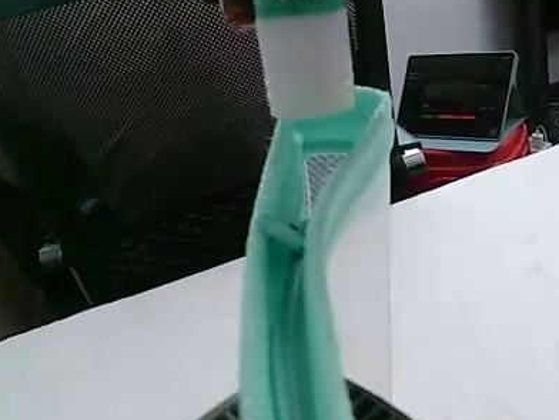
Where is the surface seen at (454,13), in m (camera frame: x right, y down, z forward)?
(0.563, -0.630, 2.088)

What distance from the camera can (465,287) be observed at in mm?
399

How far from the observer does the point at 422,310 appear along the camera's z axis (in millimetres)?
389

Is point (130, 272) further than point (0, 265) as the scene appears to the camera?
No

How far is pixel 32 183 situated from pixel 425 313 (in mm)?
531

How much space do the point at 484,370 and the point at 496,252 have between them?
115 mm

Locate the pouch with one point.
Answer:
[303,383]

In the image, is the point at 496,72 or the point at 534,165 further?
the point at 496,72

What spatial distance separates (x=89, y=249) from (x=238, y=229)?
0.604 feet

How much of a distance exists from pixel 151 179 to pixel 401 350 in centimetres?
50.3

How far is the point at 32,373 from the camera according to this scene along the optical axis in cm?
43.5

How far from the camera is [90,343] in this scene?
1.473 ft

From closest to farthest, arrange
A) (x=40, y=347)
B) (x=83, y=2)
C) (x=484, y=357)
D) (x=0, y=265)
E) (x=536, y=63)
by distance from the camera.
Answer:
(x=484, y=357) < (x=40, y=347) < (x=83, y=2) < (x=0, y=265) < (x=536, y=63)

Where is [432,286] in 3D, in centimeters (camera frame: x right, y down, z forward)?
(9.9, 4.9, 40.8)

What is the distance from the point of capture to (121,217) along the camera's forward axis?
0.810m

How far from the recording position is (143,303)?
47.7cm

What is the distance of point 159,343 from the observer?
16.86 inches

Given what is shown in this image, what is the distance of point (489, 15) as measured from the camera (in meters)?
2.109
